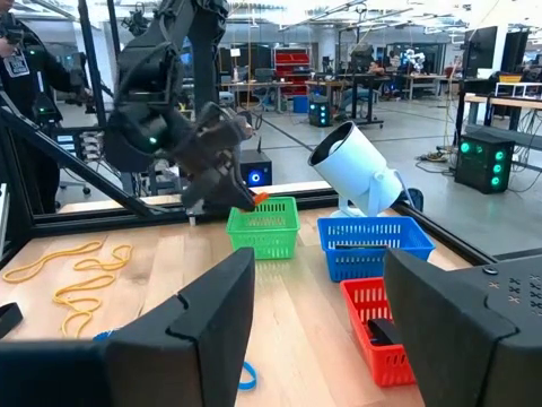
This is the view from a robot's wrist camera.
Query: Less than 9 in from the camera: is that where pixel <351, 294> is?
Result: Nope.
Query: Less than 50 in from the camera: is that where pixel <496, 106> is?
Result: Nope.
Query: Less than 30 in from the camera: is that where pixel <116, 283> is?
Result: Yep.
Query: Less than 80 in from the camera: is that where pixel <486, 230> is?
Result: Nope.
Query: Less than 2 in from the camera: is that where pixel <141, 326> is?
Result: Nope.
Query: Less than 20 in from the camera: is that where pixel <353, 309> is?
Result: Yep.
